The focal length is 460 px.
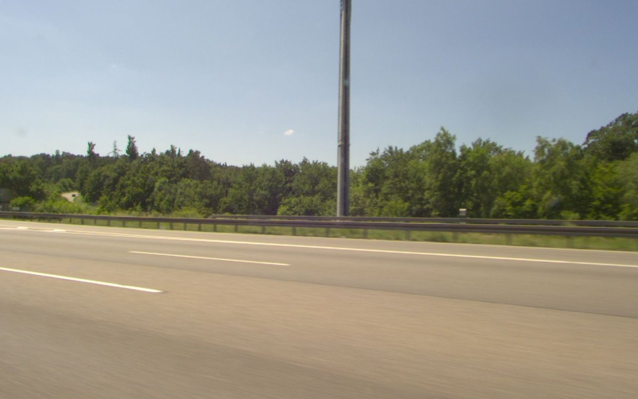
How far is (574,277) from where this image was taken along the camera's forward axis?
9.08 metres

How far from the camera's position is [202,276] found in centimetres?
888

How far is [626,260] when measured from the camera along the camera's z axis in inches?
483

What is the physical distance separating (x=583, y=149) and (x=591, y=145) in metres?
1.78

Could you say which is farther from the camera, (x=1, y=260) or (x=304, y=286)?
(x=1, y=260)

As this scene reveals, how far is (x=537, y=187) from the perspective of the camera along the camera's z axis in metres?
47.5

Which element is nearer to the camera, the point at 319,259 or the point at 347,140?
the point at 319,259

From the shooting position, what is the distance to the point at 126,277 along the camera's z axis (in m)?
8.73

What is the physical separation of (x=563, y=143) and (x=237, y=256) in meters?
44.1

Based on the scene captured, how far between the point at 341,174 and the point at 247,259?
40.1 metres

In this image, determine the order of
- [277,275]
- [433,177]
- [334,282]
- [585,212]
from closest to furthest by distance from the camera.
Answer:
1. [334,282]
2. [277,275]
3. [585,212]
4. [433,177]

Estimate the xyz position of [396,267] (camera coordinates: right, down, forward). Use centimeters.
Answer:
(177, 150, 1058)

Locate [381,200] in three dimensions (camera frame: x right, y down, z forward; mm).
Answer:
(7097, 121, 52828)

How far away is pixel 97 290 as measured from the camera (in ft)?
24.9

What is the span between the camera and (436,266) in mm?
10643

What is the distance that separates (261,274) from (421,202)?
4873 centimetres

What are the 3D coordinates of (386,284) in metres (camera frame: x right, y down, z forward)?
(1.21, 1.46, 8.20)

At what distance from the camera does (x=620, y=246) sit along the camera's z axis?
16086 mm

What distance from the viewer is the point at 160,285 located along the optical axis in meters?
8.02

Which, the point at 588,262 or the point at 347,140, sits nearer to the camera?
the point at 588,262

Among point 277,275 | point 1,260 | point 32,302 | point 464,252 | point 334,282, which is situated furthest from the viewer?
point 464,252

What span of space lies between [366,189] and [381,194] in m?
2.58

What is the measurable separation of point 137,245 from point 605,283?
13.2 meters
